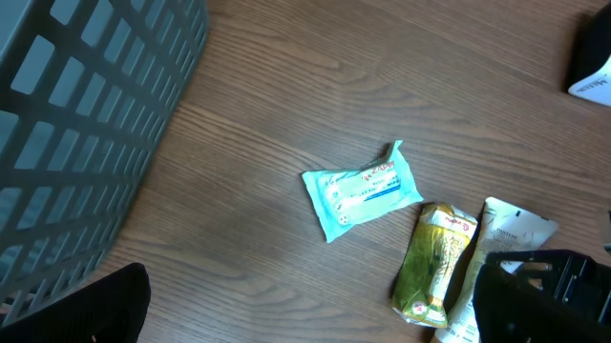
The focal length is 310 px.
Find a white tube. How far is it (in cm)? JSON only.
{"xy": [516, 230], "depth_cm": 36.3}
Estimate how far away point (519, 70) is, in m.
0.410
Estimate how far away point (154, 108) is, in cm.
29.4
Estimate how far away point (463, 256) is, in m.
0.387
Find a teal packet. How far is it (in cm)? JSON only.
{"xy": [355, 195], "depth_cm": 35.0}
